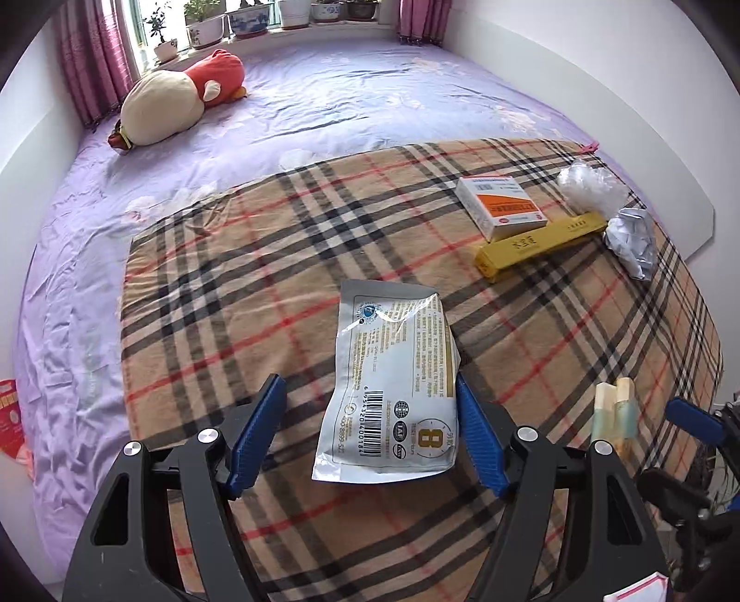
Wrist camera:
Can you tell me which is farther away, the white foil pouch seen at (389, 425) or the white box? The white box.
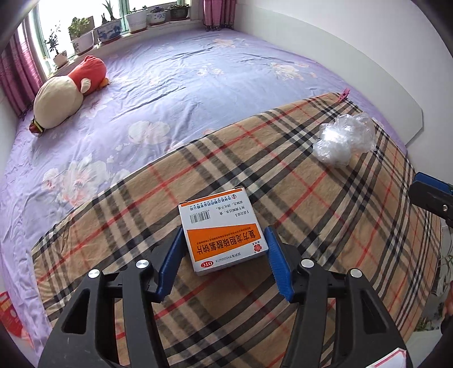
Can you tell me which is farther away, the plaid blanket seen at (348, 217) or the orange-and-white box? The plaid blanket.
